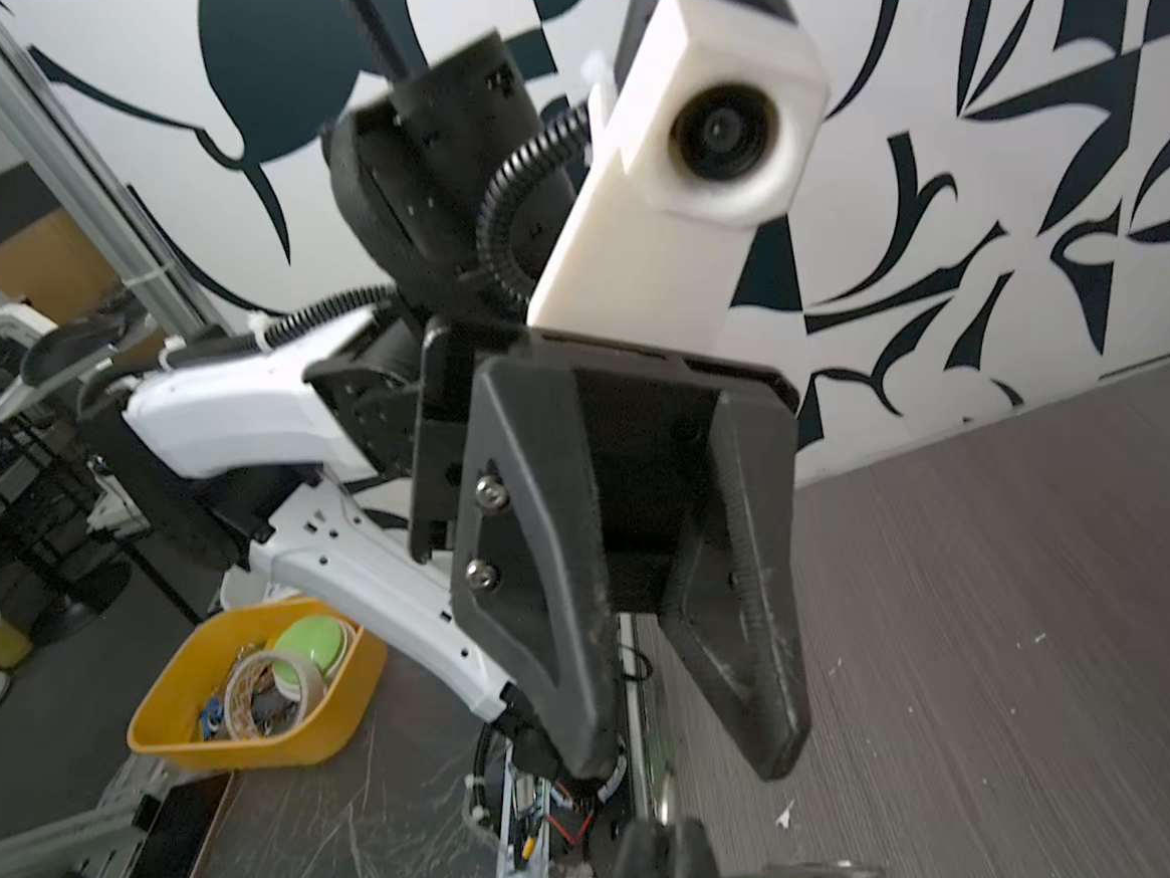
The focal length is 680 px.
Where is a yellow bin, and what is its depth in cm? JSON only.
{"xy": [163, 733], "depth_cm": 69.2}
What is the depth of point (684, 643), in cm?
17.2
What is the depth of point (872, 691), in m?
0.554
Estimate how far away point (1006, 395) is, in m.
0.800
